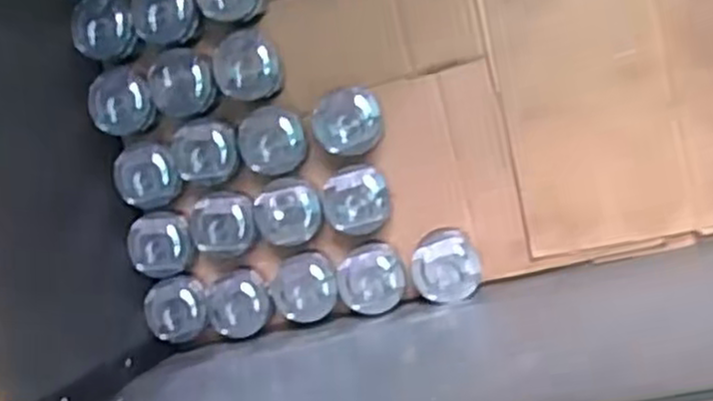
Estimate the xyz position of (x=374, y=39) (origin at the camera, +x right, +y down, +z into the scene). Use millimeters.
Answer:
(23, -201, 926)

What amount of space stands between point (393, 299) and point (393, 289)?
1.7 cm

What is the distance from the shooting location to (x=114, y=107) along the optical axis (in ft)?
3.071

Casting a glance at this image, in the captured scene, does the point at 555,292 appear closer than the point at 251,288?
Yes

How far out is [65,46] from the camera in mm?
947

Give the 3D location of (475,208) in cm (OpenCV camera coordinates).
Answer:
(14.8, 1.0, 92.0)

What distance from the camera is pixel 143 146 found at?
94.0 cm

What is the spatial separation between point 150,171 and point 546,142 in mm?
494

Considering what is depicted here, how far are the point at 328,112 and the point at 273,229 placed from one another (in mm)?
164

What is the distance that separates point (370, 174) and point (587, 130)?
26.5 centimetres

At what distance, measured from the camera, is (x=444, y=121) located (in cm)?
91.8

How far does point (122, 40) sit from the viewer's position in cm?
93.5

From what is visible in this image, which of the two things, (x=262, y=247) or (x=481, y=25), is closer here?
(x=481, y=25)

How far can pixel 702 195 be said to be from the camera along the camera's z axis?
34.66 inches

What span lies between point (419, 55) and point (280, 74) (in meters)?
0.175

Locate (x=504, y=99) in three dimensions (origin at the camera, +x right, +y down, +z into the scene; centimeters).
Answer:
(17.9, -12.3, 90.0)

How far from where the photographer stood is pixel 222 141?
3.015 ft

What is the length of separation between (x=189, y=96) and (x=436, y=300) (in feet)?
1.284

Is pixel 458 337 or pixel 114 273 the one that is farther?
pixel 114 273

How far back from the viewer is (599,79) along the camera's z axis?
0.881m

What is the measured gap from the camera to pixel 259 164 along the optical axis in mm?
919
